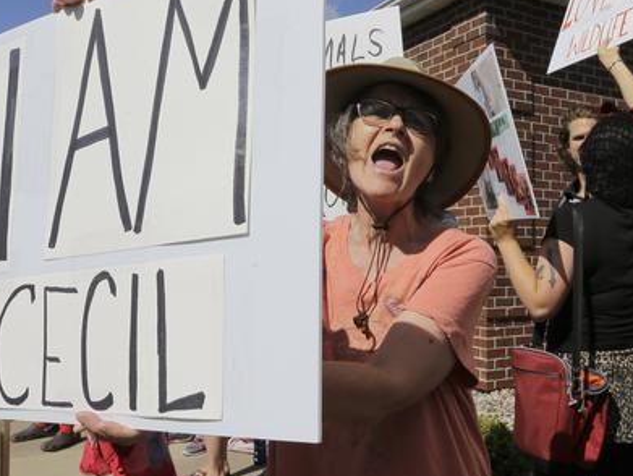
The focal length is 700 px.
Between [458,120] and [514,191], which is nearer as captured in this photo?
[458,120]

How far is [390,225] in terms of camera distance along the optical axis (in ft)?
4.96

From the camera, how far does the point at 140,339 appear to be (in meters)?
1.18

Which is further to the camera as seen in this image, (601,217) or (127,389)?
(601,217)

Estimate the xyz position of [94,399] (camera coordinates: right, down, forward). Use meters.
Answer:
(-0.37, 0.27, 1.25)

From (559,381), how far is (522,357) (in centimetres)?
14

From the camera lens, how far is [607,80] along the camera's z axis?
6.30m

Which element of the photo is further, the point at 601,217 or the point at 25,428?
the point at 25,428

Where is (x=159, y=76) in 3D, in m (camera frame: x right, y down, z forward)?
(-0.27, -0.28, 1.22)

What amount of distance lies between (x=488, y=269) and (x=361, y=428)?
40 centimetres

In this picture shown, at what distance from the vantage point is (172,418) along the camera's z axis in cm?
113

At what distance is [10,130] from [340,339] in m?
0.80

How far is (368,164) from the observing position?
1.47 metres

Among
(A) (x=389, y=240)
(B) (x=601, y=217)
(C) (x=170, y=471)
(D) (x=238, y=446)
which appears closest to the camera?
(A) (x=389, y=240)

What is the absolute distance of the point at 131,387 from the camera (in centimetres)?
118

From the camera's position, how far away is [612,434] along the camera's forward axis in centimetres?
212

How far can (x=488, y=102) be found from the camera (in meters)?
2.37

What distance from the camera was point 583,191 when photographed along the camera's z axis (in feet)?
8.49

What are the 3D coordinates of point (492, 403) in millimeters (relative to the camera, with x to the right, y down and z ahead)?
(1343, 1255, 5299)

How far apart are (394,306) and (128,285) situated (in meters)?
0.50

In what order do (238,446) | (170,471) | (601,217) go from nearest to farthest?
(601,217) → (170,471) → (238,446)

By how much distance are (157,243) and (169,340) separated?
0.16 metres

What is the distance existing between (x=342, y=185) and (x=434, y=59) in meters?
4.85
